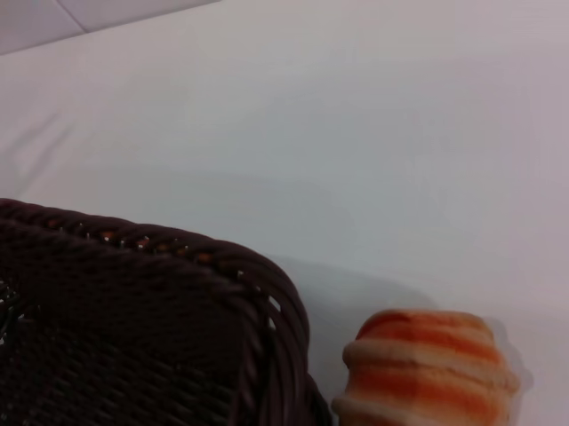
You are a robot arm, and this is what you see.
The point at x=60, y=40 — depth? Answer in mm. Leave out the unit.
620

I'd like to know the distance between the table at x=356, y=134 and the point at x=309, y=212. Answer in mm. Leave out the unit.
56

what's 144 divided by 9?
144 divided by 9 is 16.

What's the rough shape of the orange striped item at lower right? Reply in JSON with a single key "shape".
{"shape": "rounded lump"}

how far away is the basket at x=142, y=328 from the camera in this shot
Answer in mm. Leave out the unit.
281

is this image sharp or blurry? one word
Blurry

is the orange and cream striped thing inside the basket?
No, it's sitting outside the basket, on the white surface.

